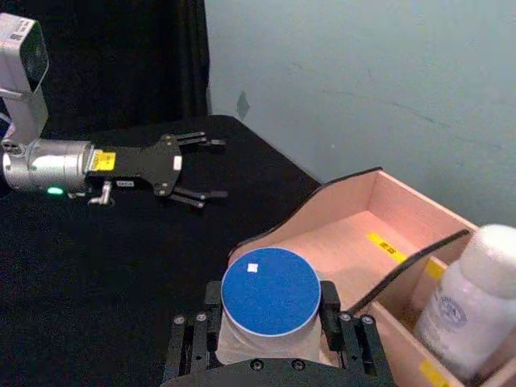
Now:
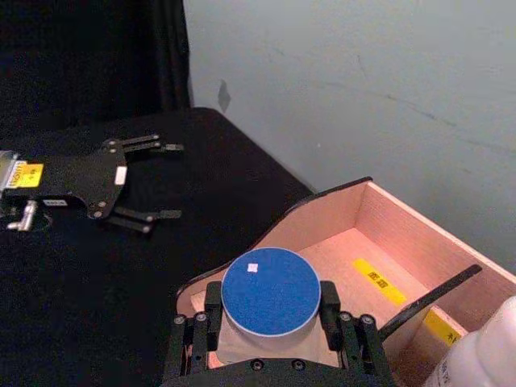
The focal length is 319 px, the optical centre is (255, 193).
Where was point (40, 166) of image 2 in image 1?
[113, 154]
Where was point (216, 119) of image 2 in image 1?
[236, 125]
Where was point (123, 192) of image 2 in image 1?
[179, 176]
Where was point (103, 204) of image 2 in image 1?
[166, 184]
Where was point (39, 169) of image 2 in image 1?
[112, 156]
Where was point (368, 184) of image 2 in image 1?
[379, 172]
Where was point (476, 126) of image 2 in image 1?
[465, 126]
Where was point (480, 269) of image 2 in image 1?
[468, 233]
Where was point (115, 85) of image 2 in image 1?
[142, 93]
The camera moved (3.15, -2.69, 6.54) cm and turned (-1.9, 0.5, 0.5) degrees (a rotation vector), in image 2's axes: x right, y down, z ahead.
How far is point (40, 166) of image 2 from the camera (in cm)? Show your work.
Same point in image 1: (113, 154)
Lens distortion: small
Without the rotation = (113, 154) rotated by (1.9, -0.5, -0.5) degrees = (109, 144)
Disparity in x = 109 - 40 = 69 px
Pixels from centre = 109 - 255 = -146 px
Depth = (focal length × move right - pixels from centre × move ahead) / disparity = (319 × 3.15 - (-146) × 6.54) / 69 = (1004.85 - (-954.84)) / 69 = 1959.69 / 69 = 28.4 cm
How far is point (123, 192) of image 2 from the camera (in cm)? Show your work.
Same point in image 1: (179, 176)
Lens distortion: small
Without the rotation = (179, 176) rotated by (1.9, -0.5, -0.5) degrees = (176, 166)
Disparity in x = 176 - 123 = 53 px
Pixels from centre = 176 - 255 = -79 px
Depth = (focal length × move right - pixels from centre × move ahead) / disparity = (319 × 3.15 - (-79) × 6.54) / 53 = (1004.85 - (-516.66)) / 53 = 1521.51 / 53 = 28.7 cm
